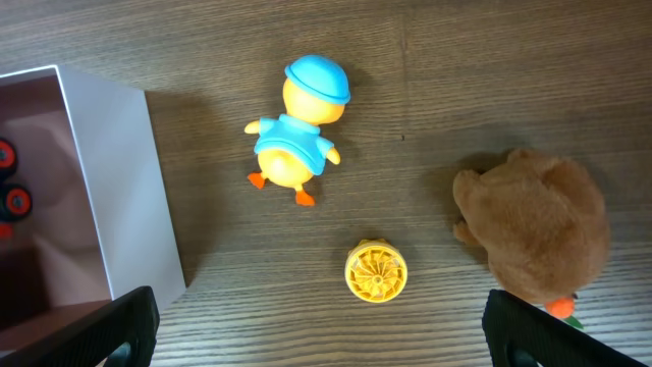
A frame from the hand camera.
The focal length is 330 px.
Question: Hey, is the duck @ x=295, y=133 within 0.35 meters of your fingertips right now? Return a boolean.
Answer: true

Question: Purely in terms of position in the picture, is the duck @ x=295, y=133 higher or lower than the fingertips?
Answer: higher

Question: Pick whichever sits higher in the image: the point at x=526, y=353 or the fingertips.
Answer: the fingertips

